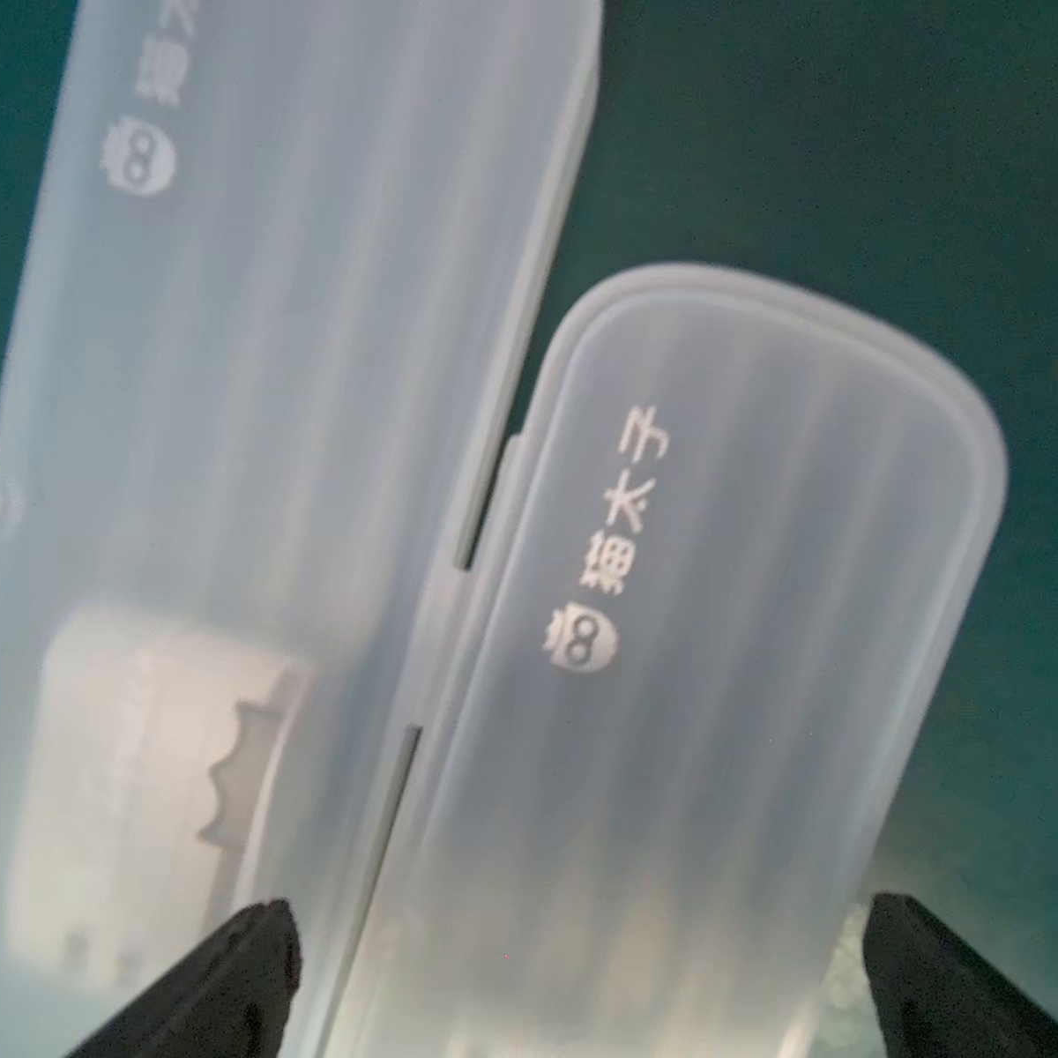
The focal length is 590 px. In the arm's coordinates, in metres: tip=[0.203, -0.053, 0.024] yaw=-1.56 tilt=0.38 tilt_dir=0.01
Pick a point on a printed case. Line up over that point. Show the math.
Printed case: pixel (709, 686)
Spot straight below the gripper: (587, 863)
Gap right in the image: about 0.021 m
Gap up in the image: about 0.029 m
Image right, in the arm's axes = (cos(yaw), sin(yaw)) = (cos(-1.56), sin(-1.56)) = (0.011, -1.000)
Image up, in the arm's axes = (-sin(yaw), cos(yaw)) = (1.000, 0.011)
Move = gap right * image right + gap up * image up = 0.021 * (0.011, -1.000) + 0.029 * (1.000, 0.011) = (0.029, -0.021) m
New position = tip + move = (0.203, -0.053) + (0.029, -0.021) = (0.232, -0.074) m
Distance to move = sqrt(0.029^2 + (-0.021)^2) = 0.036 m
Already lined up (within 0.02 m)? 0.036 >= 0.02, so no
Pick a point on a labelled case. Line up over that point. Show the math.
Labelled case: pixel (259, 459)
Spot straight below the gripper: (587, 863)
Gap right in the image: about -0.054 m
Gap up in the image: about 0.066 m
Image right, in the arm's axes = (cos(yaw), sin(yaw)) = (cos(-1.56), sin(-1.56)) = (0.011, -1.000)
Image up, in the arm's axes = (-sin(yaw), cos(yaw)) = (1.000, 0.011)
Move = gap right * image right + gap up * image up = -0.054 * (0.011, -1.000) + 0.066 * (1.000, 0.011) = (0.065, 0.055) m
New position = tip + move = (0.203, -0.053) + (0.065, 0.055) = (0.268, 0.002) m
Distance to move = sqrt(0.065^2 + 0.055^2) = 0.085 m
Already lined up (within 0.02 m)? 0.085 >= 0.02, so no
